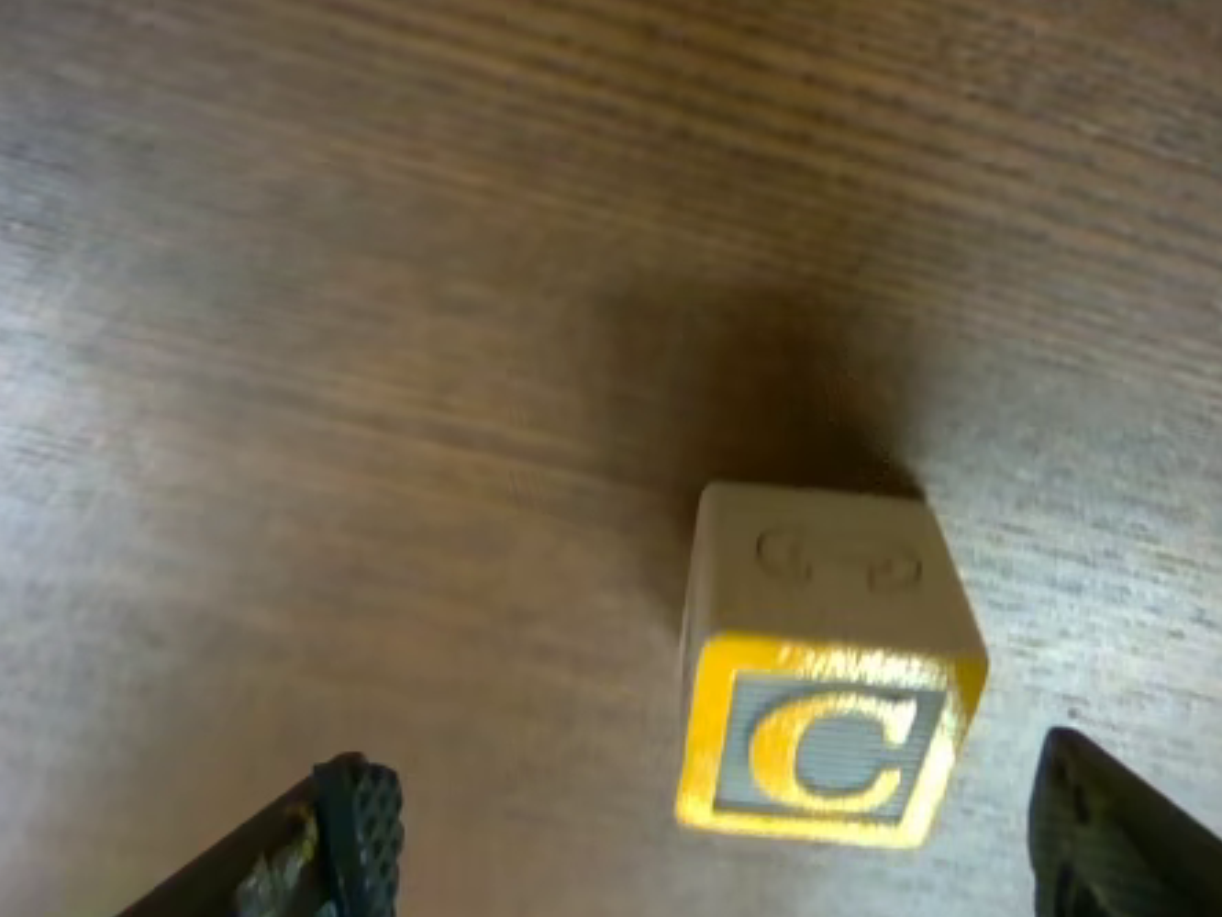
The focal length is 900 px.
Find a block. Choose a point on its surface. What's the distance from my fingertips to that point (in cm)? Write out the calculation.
Where the fingertips would meet: pixel (676, 800), depth ≈ 9.5 cm
Block: pixel (832, 643), depth ≈ 9.2 cm
Forward = object depth - fingertip depth = 9.2 - 9.5 = -0.3 cm
Right of the fingertips ≈ 1.6 cm
Down from the fingertips ≈ -1.7 cm
Straight-line distance = sqrt(forward^2 + right^2 + down^2) = sqrt((-0.3)^2 + 1.6^2 + (-1.7)^2) = 2.4 cm
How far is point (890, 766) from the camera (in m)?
0.10
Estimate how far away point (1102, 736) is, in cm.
13.6
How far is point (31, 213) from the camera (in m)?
0.10
